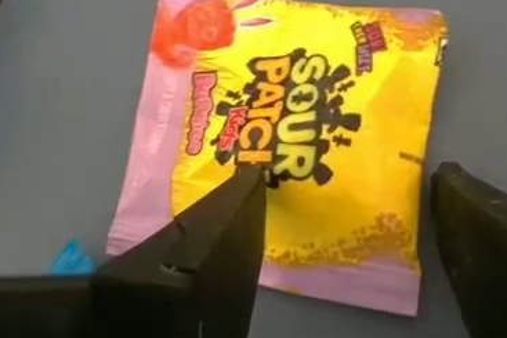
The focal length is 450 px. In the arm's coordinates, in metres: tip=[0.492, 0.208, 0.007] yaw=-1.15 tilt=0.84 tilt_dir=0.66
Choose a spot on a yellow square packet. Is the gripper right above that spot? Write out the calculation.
Yellow square packet: pixel (289, 82)
Spot straight below the gripper: (352, 183)
Gap right in the image ≈ -0.013 m
Gap up in the image ≈ 0.023 m
Image right, in the arm's axes = (cos(yaw), sin(yaw)) = (cos(-1.15), sin(-1.15)) = (0.408, -0.913)
Image up, in the arm's axes = (-sin(yaw), cos(yaw)) = (0.913, 0.408)
Move = gap right × image right + gap up × image up = -0.013 × (0.408, -0.913) + 0.023 × (0.913, 0.408) = (0.016, 0.021) m
New position = tip + move = (0.492, 0.208) + (0.016, 0.021) = (0.508, 0.229) m
Distance to move = √(0.016² + 0.021²) = 0.026 m
Lined up (within 0.02 m)? 0.026 ≥ 0.02, so no
